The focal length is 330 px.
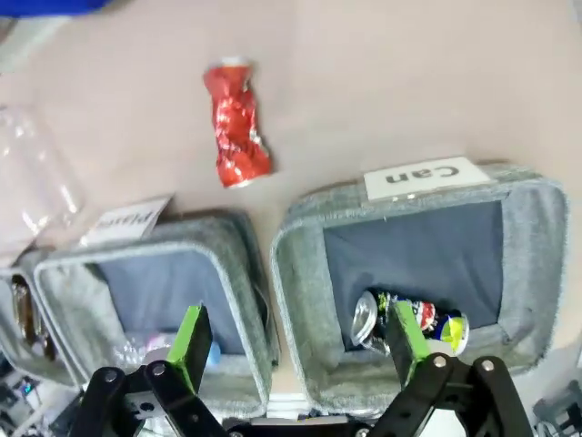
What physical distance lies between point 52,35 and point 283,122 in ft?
1.319

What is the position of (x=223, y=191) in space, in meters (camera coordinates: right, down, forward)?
(-0.077, -0.038, 0.367)

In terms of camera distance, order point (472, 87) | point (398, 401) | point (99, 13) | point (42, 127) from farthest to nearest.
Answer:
point (42, 127)
point (99, 13)
point (472, 87)
point (398, 401)

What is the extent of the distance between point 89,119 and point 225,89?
230 mm

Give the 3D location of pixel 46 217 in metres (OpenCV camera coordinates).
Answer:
(-0.399, -0.013, 0.433)

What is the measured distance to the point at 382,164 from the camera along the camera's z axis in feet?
1.075

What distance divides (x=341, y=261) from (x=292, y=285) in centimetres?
5.9

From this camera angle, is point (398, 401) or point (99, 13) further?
point (99, 13)

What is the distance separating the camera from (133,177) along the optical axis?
0.383 m

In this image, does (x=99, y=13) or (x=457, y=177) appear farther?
(x=99, y=13)

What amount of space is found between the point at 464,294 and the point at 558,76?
0.928ft

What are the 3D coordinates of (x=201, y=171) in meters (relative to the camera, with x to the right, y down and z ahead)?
(-0.103, -0.061, 0.365)

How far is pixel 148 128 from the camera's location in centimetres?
36.1

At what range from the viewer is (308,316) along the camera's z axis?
1.201 feet

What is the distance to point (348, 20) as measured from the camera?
290 millimetres

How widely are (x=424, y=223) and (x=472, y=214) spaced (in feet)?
0.183

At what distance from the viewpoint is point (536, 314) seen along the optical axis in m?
0.296

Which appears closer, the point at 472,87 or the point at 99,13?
the point at 472,87

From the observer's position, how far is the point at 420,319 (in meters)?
0.323

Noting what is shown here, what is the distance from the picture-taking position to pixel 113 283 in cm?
43.1

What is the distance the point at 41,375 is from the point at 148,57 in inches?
23.92

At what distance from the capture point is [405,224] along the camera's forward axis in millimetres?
328

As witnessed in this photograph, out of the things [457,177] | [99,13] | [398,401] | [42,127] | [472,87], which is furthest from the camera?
[42,127]
